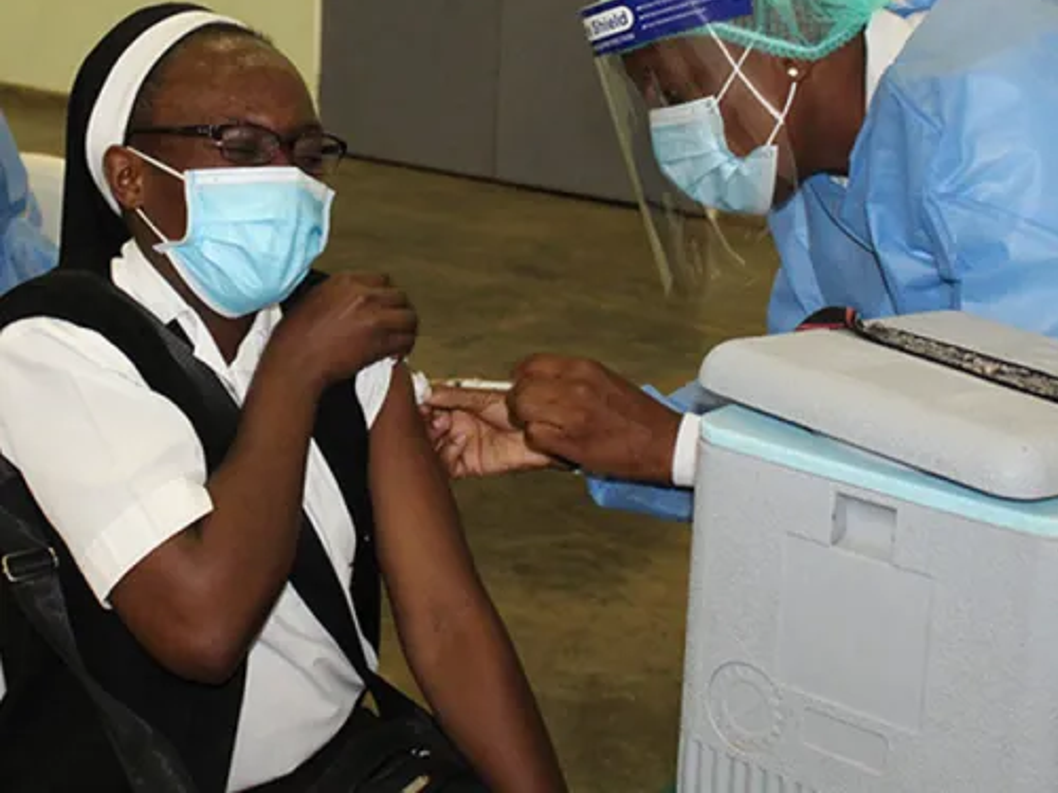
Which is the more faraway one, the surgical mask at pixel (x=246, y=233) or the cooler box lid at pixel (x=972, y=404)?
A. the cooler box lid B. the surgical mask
B
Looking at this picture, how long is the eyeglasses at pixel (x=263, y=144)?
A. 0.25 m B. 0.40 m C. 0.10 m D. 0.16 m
D
